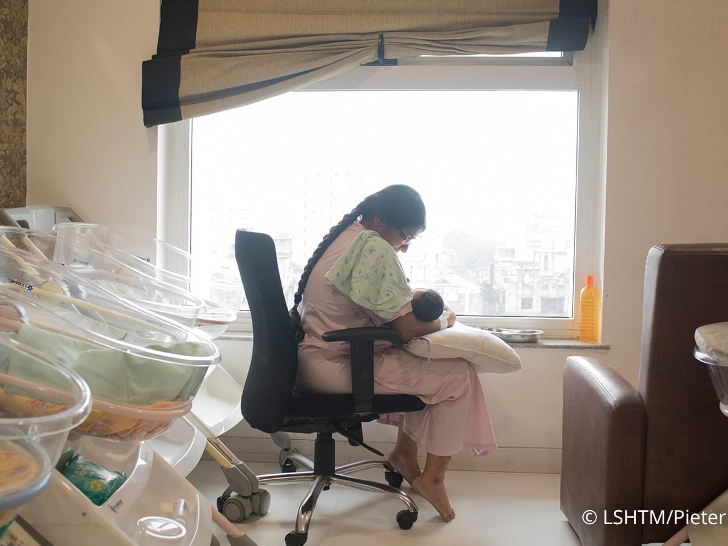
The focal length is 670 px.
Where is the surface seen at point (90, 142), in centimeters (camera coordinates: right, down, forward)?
(-120, -57, 294)

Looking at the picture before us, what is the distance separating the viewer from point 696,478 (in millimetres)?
1735

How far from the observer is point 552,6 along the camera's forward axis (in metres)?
2.82

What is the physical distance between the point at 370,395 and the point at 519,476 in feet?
3.38

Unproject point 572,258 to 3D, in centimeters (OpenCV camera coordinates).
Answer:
(96, -7, 305)

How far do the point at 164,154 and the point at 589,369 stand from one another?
6.85 feet

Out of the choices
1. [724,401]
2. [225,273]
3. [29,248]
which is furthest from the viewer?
[225,273]

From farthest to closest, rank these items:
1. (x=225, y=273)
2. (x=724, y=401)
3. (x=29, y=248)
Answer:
(x=225, y=273)
(x=29, y=248)
(x=724, y=401)

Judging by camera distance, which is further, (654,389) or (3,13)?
(3,13)

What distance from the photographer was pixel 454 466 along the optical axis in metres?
2.92

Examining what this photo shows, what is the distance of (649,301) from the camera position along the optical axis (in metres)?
1.76

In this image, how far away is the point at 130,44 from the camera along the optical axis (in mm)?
2898

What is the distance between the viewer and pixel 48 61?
115 inches

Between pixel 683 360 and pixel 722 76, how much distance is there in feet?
5.30

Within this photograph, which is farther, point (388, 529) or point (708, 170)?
point (708, 170)

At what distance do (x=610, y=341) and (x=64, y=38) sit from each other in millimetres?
2700

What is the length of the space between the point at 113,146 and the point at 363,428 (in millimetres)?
1658

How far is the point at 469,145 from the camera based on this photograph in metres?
3.07

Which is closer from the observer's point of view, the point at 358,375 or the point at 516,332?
the point at 358,375

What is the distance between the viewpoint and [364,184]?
310 centimetres

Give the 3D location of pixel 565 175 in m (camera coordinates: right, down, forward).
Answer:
(0.93, -0.45, 3.05)

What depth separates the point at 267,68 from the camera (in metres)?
2.83

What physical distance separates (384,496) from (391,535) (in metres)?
0.34
